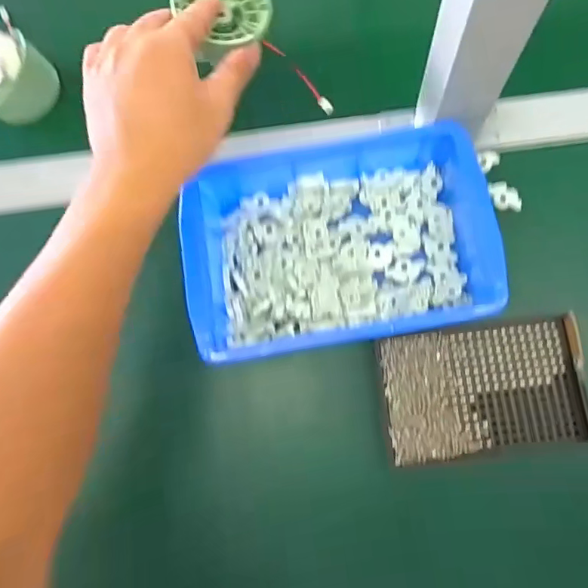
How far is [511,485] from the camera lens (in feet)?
1.441

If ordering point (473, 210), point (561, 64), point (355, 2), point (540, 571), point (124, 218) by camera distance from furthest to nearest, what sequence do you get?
point (561, 64) → point (355, 2) → point (540, 571) → point (473, 210) → point (124, 218)

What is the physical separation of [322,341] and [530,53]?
1020 mm

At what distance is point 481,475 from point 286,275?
0.853 feet

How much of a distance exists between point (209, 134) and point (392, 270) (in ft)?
0.539

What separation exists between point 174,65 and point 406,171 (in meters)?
0.188

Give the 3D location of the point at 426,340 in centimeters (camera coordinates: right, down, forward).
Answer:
(9.5, 3.1, 35.0)

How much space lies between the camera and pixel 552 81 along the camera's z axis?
1.007m

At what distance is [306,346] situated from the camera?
1.090 ft

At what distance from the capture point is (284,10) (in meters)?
0.727

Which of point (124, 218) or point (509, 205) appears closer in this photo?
point (124, 218)

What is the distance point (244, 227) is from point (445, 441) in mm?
210

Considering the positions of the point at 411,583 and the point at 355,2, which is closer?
the point at 411,583

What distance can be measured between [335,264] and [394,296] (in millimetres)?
49

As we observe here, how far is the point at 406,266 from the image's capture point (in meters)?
0.368

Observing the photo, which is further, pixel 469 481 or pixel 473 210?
pixel 469 481

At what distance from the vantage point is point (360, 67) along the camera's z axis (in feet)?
2.502

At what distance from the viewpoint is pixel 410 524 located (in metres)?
0.458

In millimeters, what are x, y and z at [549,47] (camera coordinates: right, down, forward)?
(555, -536, 980)

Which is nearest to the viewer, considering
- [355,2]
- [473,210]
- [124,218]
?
[124,218]

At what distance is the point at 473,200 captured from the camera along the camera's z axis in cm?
33.3

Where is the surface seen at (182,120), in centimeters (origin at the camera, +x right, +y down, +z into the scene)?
(-6.4, -10.2, 28.6)

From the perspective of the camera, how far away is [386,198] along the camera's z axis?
1.227 ft
